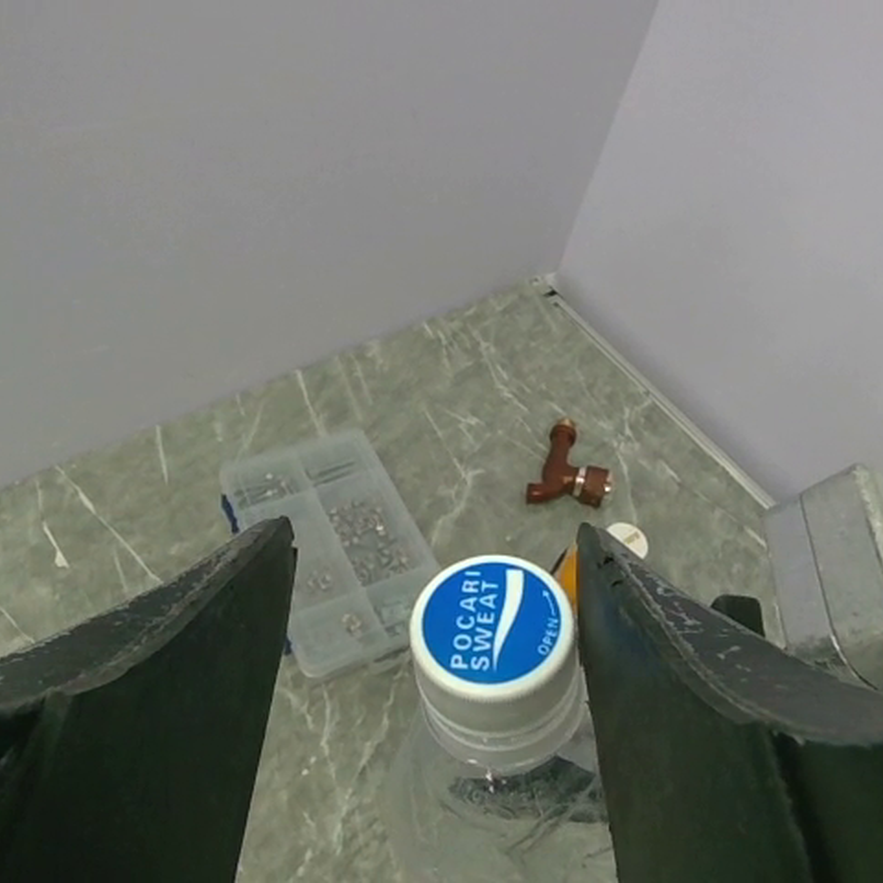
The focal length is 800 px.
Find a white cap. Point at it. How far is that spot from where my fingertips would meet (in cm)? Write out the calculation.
Where the fingertips would meet: pixel (434, 540), depth ≈ 14.9 cm
White cap: pixel (493, 630), depth ≈ 13.9 cm
Forward = object depth - fingertip depth = 13.9 - 14.9 = -1.0 cm
Right of the fingertips ≈ 1.1 cm
Down from the fingertips ≈ 1.5 cm
Straight-line distance = √(forward² + right² + down²) = √((-1.0)² + 1.1² + 1.5²) = 2.1 cm
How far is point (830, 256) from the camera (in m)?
0.733
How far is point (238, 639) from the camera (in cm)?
11.2
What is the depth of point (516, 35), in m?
0.678
